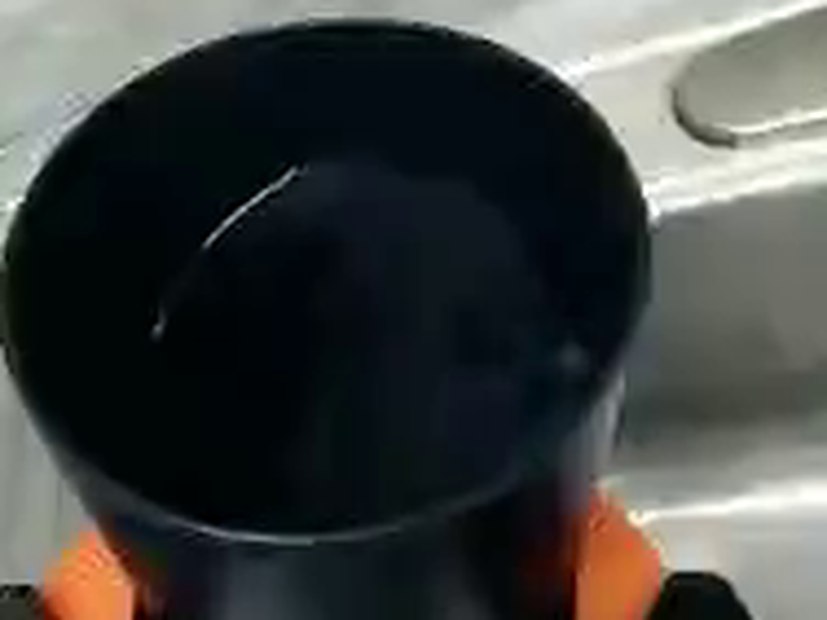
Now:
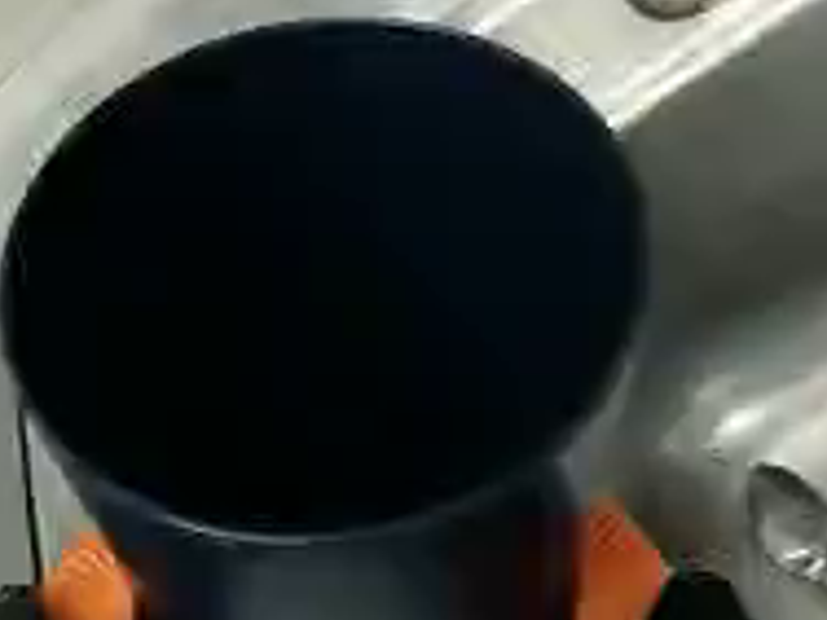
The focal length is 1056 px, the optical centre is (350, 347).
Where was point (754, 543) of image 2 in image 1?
out of view
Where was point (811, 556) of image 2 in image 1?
out of view
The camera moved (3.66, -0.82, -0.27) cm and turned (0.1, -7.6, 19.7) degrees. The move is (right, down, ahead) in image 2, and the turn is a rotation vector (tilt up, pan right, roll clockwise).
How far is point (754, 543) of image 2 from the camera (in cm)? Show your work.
Match in image 1: out of view, so can't triangulate
Estimated depth: about 52.2 cm
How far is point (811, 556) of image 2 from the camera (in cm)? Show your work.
Match in image 1: out of view, so can't triangulate
Estimated depth: about 50.6 cm
